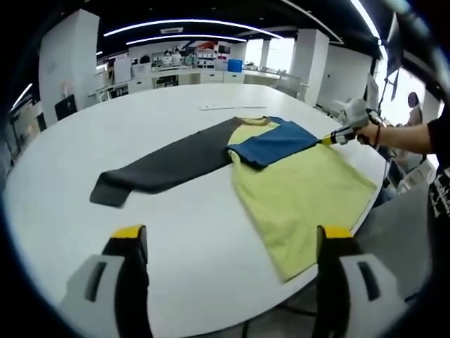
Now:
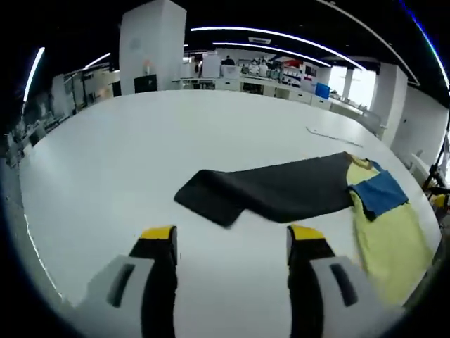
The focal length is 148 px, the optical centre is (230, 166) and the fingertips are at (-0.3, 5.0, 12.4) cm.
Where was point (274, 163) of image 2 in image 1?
[159, 147]
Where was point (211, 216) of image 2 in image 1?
[109, 203]
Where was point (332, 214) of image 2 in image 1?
[206, 175]
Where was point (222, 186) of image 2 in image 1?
[112, 181]
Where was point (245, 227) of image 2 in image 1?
[130, 203]
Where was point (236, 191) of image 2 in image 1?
[121, 181]
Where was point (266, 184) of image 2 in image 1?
[146, 168]
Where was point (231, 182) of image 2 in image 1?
[119, 175]
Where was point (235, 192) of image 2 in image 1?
[120, 182]
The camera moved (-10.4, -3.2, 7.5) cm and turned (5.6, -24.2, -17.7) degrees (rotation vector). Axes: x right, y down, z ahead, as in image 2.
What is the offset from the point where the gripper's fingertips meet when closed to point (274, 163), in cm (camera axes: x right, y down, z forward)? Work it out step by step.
Same point in image 1: (159, 147)
Lens distortion: too large to triangulate
Depth by eye ≈ 29.2 cm
Right of the camera ≈ 8.9 cm
Down from the camera ≈ -0.6 cm
Offset = (right, down, depth) - fingertips = (8.9, -0.6, 29.2) - (-0.3, 5.0, 12.4) = (9.2, -5.6, 16.8) cm
Would the fingertips close on that exact spot? no
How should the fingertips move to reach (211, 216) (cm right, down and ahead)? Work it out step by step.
Same point in image 1: (109, 203)
Lens distortion: too large to triangulate
Depth by eye ≈ 18.2 cm
Right of the camera ≈ -2.5 cm
Down from the camera ≈ 6.5 cm
Offset = (right, down, depth) - fingertips = (-2.5, 6.5, 18.2) - (-0.3, 5.0, 12.4) = (-2.2, 1.5, 5.8) cm
Would the fingertips close on that exact spot? no
